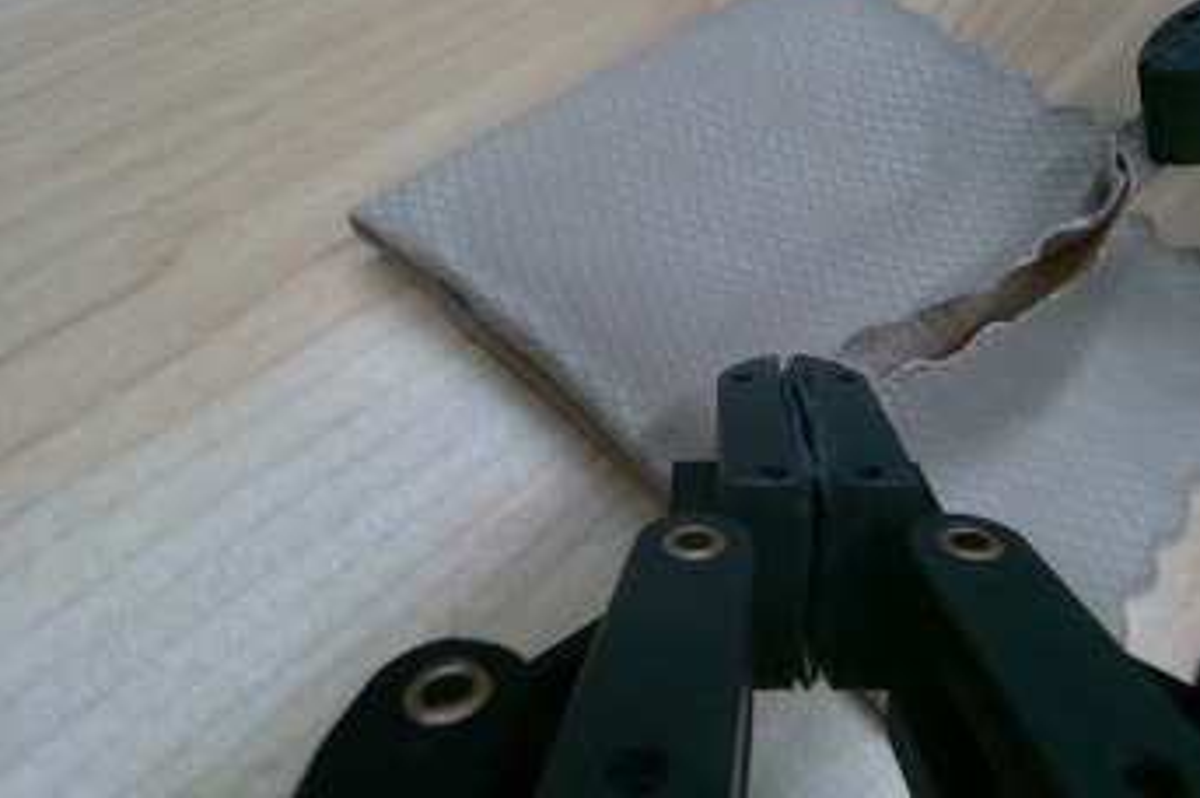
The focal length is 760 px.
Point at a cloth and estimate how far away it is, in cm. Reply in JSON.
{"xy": [809, 190], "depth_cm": 14.0}
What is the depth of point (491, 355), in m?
0.126
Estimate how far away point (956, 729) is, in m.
0.064
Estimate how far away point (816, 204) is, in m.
0.139
